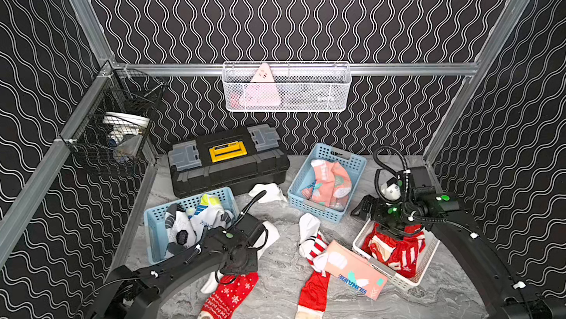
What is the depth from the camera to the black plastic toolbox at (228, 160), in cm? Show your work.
Edges: (223, 131), (233, 190)
Real span ≈ 21.1 cm
Apparent span = √((233 - 223)² + (190 - 131)²) = 60 px
Focal length ≈ 290 px
Depth = focal length × real span / apparent span = 290 × 21.1 / 60 = 102.0 cm
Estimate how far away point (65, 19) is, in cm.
76.2
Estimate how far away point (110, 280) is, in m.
0.449
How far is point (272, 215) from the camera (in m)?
1.043
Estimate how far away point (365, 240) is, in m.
0.967
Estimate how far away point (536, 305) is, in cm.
42.6
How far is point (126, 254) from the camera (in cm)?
97.4
